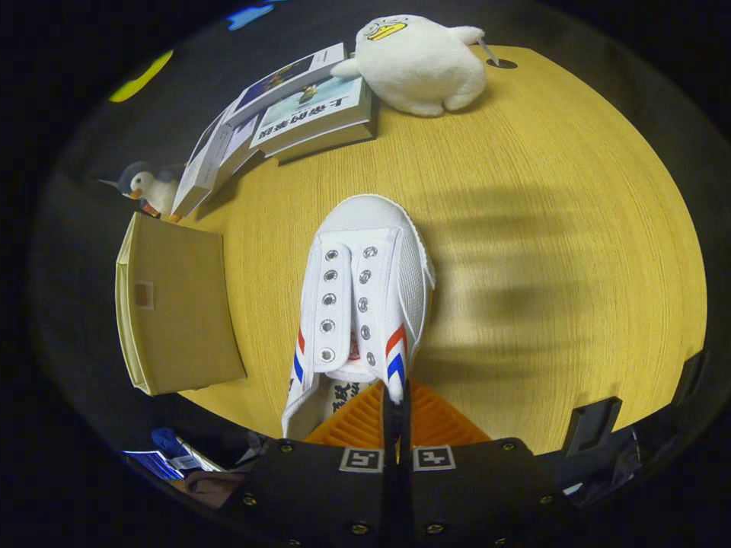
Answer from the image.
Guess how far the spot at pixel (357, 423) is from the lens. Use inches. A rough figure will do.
About 4 inches.
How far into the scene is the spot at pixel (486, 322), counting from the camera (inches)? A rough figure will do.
Looks like 8 inches.
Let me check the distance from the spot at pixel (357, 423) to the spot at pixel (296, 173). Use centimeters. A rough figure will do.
Looks like 36 centimeters.
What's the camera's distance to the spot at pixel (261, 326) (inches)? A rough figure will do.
13 inches or so.
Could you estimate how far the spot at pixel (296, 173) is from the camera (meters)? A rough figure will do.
Approximately 0.33 meters.
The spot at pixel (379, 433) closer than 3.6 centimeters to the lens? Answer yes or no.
no
